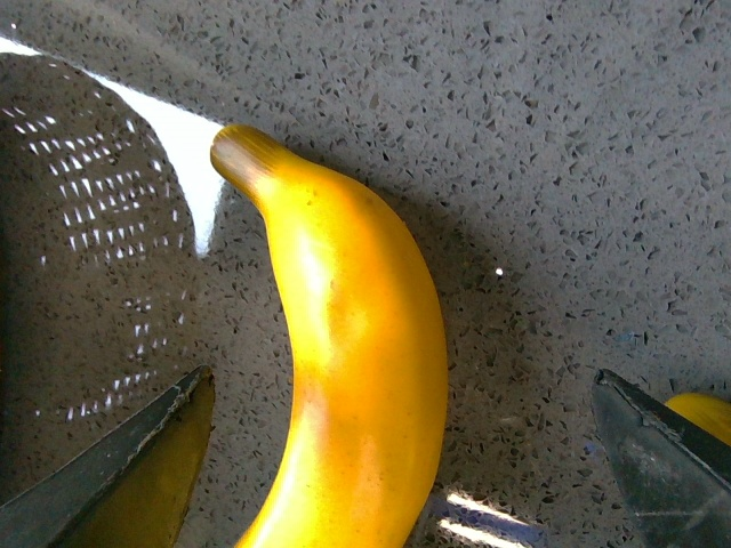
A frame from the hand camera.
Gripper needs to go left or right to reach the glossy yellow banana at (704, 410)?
right
